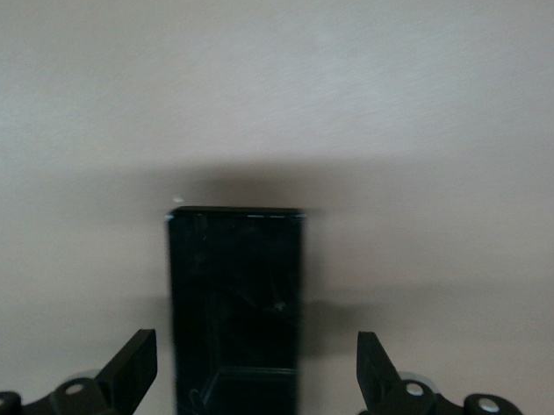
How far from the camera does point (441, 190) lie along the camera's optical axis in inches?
6.87

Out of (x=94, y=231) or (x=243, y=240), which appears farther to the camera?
(x=94, y=231)

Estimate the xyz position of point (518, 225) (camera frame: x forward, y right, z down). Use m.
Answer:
(0.176, 0.127, 0.010)

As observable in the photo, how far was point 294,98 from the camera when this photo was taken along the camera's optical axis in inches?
6.66

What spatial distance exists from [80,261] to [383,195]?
0.560 ft

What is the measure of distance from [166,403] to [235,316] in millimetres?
86

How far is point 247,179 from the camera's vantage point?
0.584 ft

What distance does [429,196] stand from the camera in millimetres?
175

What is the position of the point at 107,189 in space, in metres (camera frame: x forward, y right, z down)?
(0.182, -0.091, -0.010)

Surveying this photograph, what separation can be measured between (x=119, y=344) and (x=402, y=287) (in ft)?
0.546

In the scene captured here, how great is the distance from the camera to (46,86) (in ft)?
0.569

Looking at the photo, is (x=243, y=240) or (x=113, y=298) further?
(x=113, y=298)

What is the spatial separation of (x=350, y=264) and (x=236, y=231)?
6.5 cm

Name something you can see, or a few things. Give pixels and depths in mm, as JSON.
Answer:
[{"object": "slab", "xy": [237, 276], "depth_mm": 169}]

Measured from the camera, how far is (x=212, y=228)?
0.166 meters

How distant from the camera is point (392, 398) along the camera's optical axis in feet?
0.326

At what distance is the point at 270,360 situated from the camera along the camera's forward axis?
177 mm
